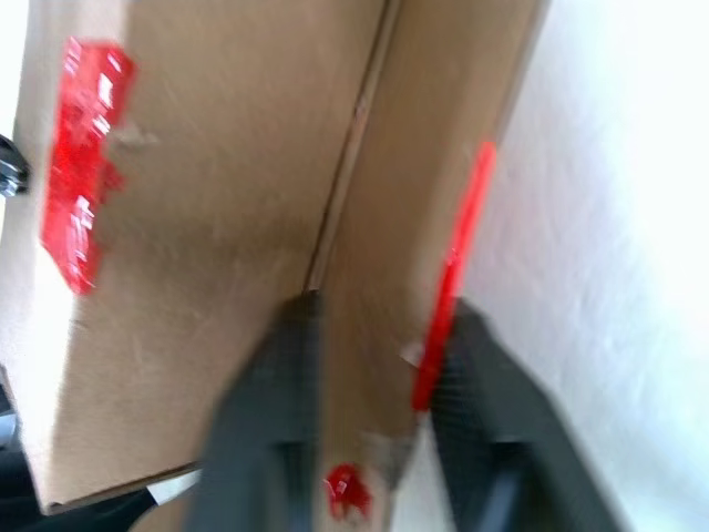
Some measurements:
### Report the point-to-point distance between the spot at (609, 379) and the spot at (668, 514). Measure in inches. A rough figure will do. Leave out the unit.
1

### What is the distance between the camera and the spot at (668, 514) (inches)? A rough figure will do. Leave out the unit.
3

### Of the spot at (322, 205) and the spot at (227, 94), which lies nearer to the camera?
spot at (227, 94)

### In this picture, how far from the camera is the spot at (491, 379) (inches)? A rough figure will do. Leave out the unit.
3

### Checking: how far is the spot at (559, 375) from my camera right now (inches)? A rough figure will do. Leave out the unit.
3

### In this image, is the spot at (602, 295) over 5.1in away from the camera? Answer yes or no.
no

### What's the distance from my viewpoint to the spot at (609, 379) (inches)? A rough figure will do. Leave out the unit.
3

